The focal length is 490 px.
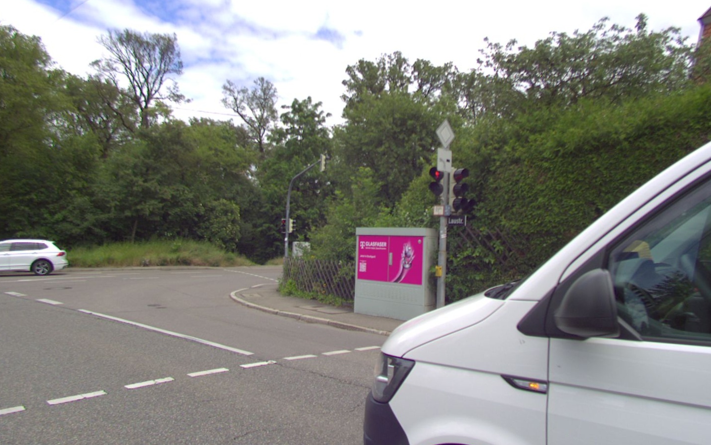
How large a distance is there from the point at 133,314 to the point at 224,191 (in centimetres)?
3223

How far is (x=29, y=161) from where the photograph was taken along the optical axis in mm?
29151

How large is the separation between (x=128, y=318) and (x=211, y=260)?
20.6 meters

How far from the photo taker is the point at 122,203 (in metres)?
30.9

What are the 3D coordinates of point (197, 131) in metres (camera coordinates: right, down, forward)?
(-12.49, -6.77, 37.76)

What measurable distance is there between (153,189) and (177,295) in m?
17.5

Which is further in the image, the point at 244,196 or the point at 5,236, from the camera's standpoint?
the point at 244,196

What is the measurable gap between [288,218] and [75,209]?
1324 cm

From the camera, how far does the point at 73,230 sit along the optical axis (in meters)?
29.9

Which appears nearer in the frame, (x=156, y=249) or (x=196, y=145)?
(x=156, y=249)

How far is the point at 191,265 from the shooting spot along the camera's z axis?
29.6 m

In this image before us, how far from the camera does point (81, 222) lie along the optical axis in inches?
1203

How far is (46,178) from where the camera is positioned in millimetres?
30175

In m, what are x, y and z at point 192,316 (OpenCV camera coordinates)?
(-3.71, 2.02, 10.80)

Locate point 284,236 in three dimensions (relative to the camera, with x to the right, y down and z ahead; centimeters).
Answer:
(-575, 105, 3765)

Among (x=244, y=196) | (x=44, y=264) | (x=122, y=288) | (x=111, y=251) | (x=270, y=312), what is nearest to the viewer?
(x=270, y=312)

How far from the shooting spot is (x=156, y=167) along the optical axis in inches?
1241

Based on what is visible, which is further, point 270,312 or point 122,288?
point 122,288

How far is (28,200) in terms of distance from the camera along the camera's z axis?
2905cm

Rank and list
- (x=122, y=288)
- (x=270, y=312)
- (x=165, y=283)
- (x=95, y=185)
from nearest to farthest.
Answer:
(x=270, y=312), (x=122, y=288), (x=165, y=283), (x=95, y=185)

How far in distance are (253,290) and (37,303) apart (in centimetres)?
666

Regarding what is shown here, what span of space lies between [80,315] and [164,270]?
59.3 ft

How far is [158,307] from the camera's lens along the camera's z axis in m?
12.4
